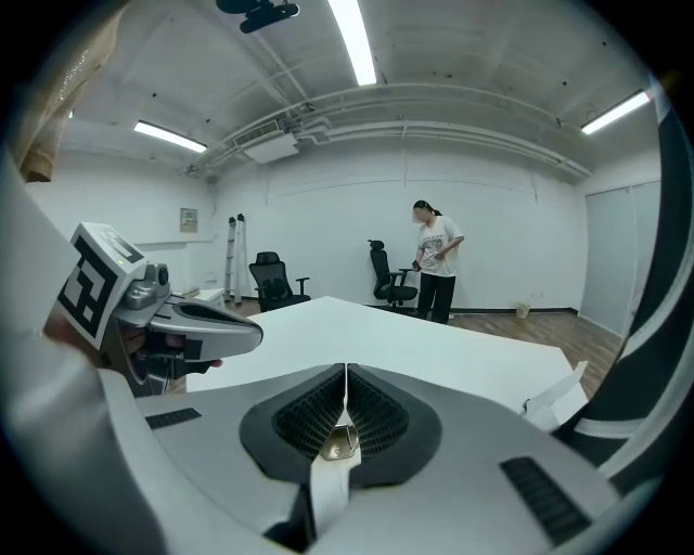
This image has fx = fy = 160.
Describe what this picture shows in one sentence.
A fisheye view over a gripper shows a white table in a white-walled room, with another gripper on the left and a person standing near two black office chairs.
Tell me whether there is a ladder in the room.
Yes, a ladder is leaning against the back wall.
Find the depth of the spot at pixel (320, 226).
2.63m.
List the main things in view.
Two grippers, white table, office chairs, standing person, ladder, ceiling lights
